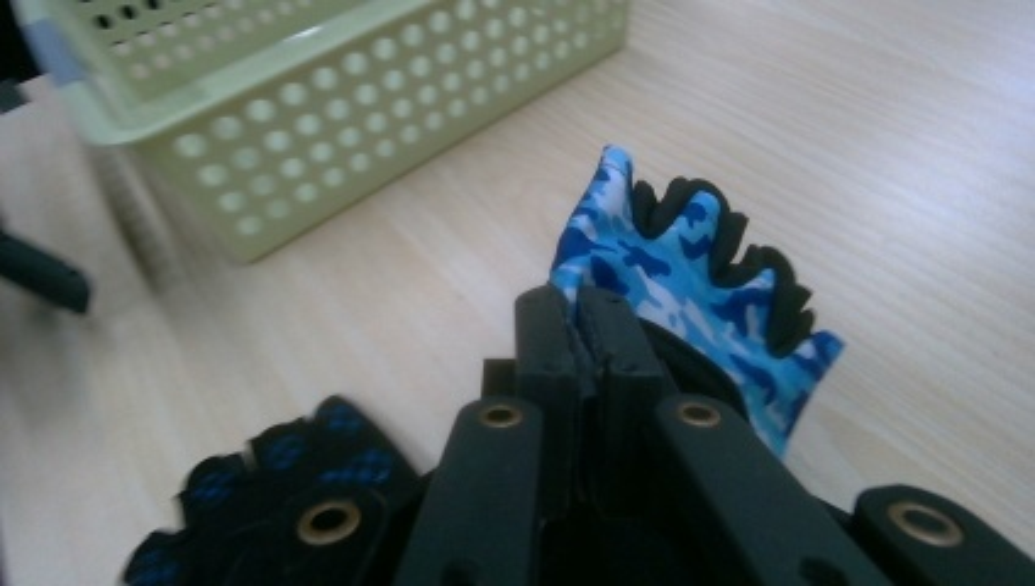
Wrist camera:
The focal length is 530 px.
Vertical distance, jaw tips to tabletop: 0.09 m
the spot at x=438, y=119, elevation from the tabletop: 0.02 m
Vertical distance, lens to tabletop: 0.19 m
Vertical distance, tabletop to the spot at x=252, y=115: 0.07 m
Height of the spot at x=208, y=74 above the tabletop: 0.00 m
